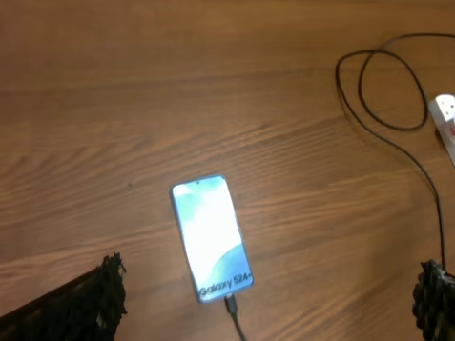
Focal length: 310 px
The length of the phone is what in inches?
6.2
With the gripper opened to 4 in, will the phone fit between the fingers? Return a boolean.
true
